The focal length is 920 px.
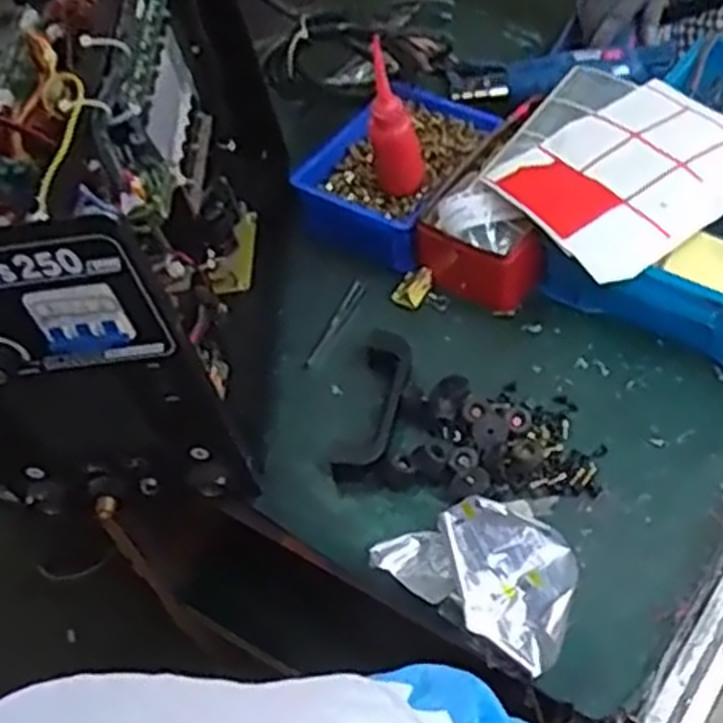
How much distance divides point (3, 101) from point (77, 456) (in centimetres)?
26.5

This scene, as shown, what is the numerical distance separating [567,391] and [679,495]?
14.7 centimetres

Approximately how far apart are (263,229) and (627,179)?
37.4 cm

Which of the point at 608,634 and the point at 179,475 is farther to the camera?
the point at 179,475

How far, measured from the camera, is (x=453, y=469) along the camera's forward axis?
785 mm

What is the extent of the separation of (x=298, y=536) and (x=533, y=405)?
24.2 cm

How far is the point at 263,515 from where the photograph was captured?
2.582 feet

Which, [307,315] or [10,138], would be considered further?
[307,315]

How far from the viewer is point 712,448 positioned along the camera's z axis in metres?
0.78

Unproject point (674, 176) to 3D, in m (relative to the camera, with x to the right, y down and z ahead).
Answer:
(0.297, -0.173, 0.875)

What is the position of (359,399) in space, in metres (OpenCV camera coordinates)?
(-0.001, 0.037, 0.873)

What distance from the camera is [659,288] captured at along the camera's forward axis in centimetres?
81.9

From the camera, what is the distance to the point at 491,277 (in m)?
0.91

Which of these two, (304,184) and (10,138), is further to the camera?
(304,184)

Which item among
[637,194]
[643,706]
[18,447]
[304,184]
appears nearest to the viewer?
[643,706]

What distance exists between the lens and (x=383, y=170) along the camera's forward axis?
95.2cm

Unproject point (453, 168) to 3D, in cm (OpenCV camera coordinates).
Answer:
(9.8, -19.5, 98.0)

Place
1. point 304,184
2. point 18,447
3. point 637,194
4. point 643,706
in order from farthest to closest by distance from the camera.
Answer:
1. point 304,184
2. point 637,194
3. point 18,447
4. point 643,706

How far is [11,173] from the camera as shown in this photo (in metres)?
0.68

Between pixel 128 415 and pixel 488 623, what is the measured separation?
0.31m

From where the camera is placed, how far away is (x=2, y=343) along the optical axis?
0.65 m

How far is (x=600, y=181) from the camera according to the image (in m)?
0.89

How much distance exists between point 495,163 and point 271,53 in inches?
10.97
